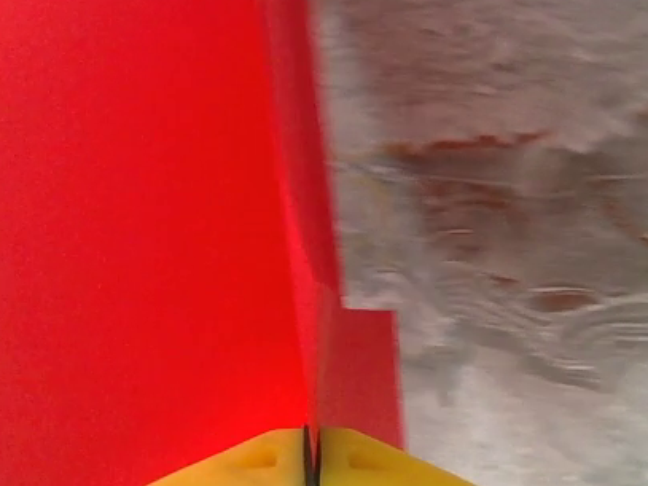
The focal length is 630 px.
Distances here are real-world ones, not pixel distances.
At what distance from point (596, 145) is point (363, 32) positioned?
6.7 cm

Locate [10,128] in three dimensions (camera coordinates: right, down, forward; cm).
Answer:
(-7.0, -2.5, 13.5)

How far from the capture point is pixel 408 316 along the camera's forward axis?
0.165 metres

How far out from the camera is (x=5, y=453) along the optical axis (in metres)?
0.127

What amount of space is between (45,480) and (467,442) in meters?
0.099

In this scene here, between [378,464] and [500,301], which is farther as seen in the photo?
[500,301]

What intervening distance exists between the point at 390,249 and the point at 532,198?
41 mm

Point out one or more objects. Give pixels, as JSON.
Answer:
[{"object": "upright ridge", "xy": [292, 168]}]

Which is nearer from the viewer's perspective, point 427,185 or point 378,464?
point 378,464

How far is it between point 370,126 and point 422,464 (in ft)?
0.341

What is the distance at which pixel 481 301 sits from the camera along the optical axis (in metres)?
0.150

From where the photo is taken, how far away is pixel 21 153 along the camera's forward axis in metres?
0.135

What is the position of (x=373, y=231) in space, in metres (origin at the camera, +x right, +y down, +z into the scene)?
(0.013, -0.003, 0.170)

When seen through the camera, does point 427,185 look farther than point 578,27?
Yes

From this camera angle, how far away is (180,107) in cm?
14.5

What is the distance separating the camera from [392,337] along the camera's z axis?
0.558 ft

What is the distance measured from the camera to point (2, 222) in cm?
13.2

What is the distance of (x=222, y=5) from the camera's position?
0.152 m
